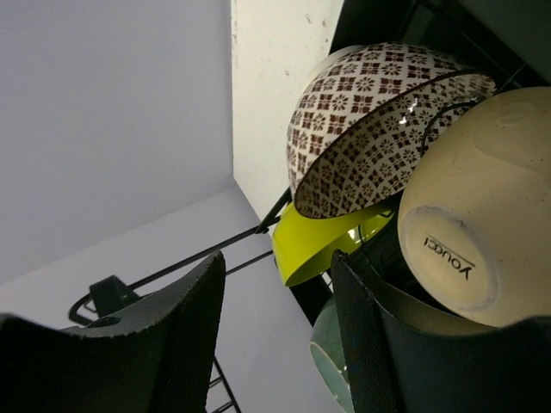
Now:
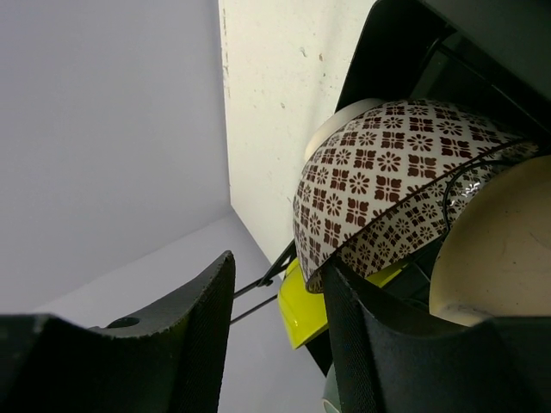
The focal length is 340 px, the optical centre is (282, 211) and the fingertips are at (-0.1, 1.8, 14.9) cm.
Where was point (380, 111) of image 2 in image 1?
[363, 49]
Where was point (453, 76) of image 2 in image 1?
[435, 31]
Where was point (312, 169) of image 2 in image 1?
[303, 99]
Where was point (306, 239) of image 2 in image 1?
[295, 156]
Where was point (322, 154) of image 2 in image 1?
[313, 85]
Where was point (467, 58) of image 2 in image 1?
[446, 13]
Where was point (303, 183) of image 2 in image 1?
[296, 112]
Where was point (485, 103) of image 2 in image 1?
[461, 55]
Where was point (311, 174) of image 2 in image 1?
[302, 102]
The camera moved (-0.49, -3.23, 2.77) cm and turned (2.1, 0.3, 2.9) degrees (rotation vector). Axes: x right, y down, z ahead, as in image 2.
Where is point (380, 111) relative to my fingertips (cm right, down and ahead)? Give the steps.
Same point in image 1: (363, 49)
Lens distortion: small
With the camera's turn undone = (363, 49) rotated by (-2.1, -0.3, -2.9) degrees = (352, 60)
Disparity in y = 60 − 111 = -51 px
Pixels from centre = 60 − 211 = -151 px
Depth = (focal length × move down − pixels from centre × move ahead) ÷ disparity = (340 × (-3.23) − (-151) × 2.77) ÷ (-51) = (-1098.2 − (-418.27)) ÷ (-51) = -679.93 ÷ (-51) = 13.3 cm
Right of the camera = (x − centre x) × depth ÷ focal length = (380 − 282) × 13.3 ÷ 340 = 3.8 cm
Down from the camera = (y − centre y) × depth ÷ focal length = (111 − 211) × 13.3 ÷ 340 = -3.9 cm
Offset = (right, down, depth) − fingertips = (3.8, -3.9, 13.3) − (-0.1, 1.8, 14.9) = (3.9, -5.7, -1.6) cm
Would closing now pinch that exact spot? no
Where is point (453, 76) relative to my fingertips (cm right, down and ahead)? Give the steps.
Same point in image 1: (435, 31)
Lens distortion: small
With the camera's turn undone = (435, 31) rotated by (-2.1, -0.3, -2.9) degrees = (421, 40)
Disparity in y = 40 − 76 = -36 px
Pixels from centre = 40 − 211 = -171 px
Depth = (focal length × move down − pixels from centre × move ahead) ÷ disparity = (340 × (-3.23) − (-171) × 2.77) ÷ (-36) = (-1098.2 − (-473.67)) ÷ (-36) = -624.53 ÷ (-36) = 17.3 cm
Right of the camera ≈ 8.8 cm
Down from the camera ≈ -7.0 cm
Offset = (right, down, depth) − fingertips = (8.8, -7.0, 17.3) − (-0.1, 1.8, 14.9) = (8.9, -8.8, 2.4) cm
Would closing now pinch that exact spot? no
